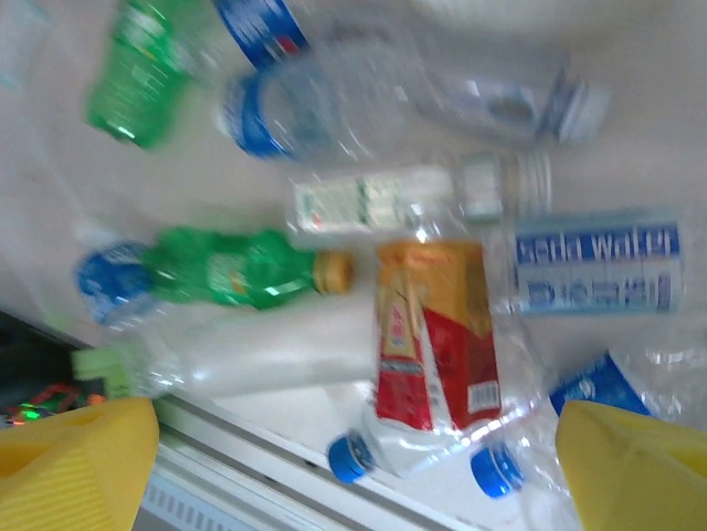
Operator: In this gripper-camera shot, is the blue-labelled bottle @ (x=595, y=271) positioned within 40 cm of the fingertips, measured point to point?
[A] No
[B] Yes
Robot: B
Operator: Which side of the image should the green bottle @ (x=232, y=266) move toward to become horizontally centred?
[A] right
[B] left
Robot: A
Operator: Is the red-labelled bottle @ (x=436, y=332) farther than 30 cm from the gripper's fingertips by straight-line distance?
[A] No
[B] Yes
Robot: A
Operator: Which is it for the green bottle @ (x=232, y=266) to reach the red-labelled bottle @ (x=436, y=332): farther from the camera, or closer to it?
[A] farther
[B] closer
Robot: B
